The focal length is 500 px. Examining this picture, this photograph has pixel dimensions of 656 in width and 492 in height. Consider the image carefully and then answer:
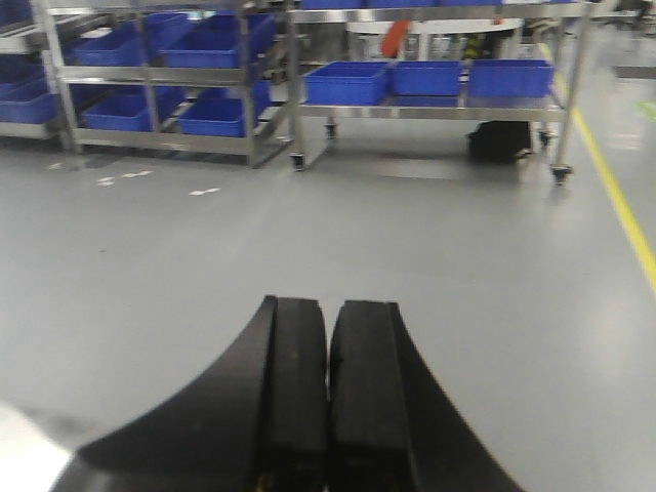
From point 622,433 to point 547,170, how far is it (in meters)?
1.877

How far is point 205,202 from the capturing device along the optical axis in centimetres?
258.0

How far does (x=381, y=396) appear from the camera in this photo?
0.085m

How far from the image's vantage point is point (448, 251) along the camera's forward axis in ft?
6.726

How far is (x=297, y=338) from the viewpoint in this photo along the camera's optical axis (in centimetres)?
10.3

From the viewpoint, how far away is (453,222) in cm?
229.0

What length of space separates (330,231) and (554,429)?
1205 millimetres

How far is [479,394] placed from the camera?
4.454ft

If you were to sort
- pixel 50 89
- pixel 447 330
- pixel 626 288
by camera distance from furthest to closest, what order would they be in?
1. pixel 50 89
2. pixel 626 288
3. pixel 447 330

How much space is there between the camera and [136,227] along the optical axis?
7.668 ft

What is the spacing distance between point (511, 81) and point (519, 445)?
2.169 meters

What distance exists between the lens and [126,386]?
4.641ft

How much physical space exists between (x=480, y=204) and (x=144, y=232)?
156.9 cm

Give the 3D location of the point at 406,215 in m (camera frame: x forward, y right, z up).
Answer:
(2.370, 0.415, 0.035)

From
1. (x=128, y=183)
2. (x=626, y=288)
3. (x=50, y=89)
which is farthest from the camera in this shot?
(x=50, y=89)

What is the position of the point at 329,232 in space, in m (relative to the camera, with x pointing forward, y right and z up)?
(2.229, 0.055, -0.039)

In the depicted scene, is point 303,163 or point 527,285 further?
point 303,163

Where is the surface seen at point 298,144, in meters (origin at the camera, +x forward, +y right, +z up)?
(2.931, -0.104, 0.456)

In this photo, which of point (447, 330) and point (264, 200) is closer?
point (447, 330)

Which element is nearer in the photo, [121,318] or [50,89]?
[121,318]

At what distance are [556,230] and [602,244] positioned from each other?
0.605ft

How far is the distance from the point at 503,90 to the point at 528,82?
5.06 inches

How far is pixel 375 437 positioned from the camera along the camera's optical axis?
0.077 meters
